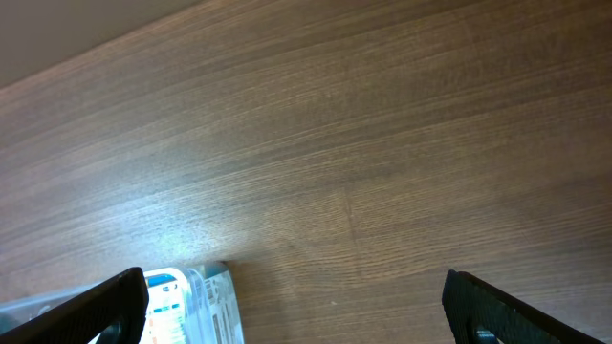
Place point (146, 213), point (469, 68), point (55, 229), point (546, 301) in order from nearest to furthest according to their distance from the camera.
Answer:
1. point (546, 301)
2. point (469, 68)
3. point (146, 213)
4. point (55, 229)

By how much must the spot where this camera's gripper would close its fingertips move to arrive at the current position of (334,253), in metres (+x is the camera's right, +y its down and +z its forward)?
(0.033, 0.052, 0.230)

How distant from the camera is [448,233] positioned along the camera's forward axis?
303 millimetres

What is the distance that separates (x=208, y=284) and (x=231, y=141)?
0.527ft

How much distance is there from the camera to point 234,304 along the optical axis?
1.101 ft

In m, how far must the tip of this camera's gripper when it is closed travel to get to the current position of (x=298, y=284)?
0.25

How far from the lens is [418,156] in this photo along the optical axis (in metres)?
0.32

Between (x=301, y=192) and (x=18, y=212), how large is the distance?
40.6 centimetres

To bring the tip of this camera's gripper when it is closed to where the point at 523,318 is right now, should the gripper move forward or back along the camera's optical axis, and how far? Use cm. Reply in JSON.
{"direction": "back", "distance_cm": 3.1}

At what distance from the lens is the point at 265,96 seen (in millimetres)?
366

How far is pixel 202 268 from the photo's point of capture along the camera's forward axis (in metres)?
0.31

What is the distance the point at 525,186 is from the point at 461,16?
0.19 meters

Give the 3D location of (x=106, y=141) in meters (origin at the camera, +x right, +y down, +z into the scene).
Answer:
(-0.262, -0.039, 0.410)

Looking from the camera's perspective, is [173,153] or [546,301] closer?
[546,301]

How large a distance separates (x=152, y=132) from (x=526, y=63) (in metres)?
0.43

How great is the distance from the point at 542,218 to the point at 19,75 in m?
0.68

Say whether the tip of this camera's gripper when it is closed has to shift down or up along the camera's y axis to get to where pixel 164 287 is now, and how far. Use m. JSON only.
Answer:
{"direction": "down", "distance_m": 0.070}

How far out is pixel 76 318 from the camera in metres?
0.07

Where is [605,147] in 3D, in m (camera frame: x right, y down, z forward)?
(0.278, -0.021, 0.283)

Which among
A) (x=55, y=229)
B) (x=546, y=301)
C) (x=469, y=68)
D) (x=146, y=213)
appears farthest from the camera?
(x=55, y=229)

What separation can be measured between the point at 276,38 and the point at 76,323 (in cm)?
36.3

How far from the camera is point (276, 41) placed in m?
0.37

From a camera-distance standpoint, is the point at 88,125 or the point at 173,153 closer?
the point at 173,153

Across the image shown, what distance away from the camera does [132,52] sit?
420mm

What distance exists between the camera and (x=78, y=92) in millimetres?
432

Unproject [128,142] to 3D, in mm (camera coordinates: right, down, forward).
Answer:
(-227, -37, 402)

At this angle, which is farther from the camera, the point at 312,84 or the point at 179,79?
the point at 179,79
